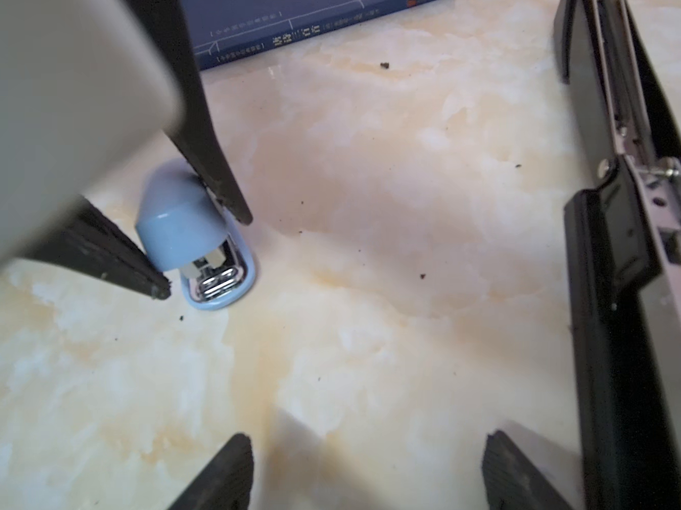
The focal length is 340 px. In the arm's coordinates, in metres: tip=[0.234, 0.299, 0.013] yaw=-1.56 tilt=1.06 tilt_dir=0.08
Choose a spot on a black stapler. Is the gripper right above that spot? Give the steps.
Black stapler: pixel (663, 277)
Going straight down, the gripper lands at: (365, 456)
Error right in the picture ≈ 0.083 m
Error up in the picture ≈ 0.036 m
Picture right, in the arm's axes = (cos(yaw), sin(yaw)) = (cos(-1.56), sin(-1.56)) = (0.011, -1.000)
Picture up, in the arm's axes = (-sin(yaw), cos(yaw)) = (1.000, 0.011)
Move = error right · picture right + error up · picture up = 0.083 · (0.011, -1.000) + 0.036 · (1.000, 0.011) = (0.037, -0.083) m
New position = tip + move = (0.234, 0.299) + (0.037, -0.083) = (0.271, 0.216) m
Length of the move = √(0.037² + (-0.083)²) = 0.091 m
Lined up (within 0.02 m)? 0.091 ≥ 0.02, so no
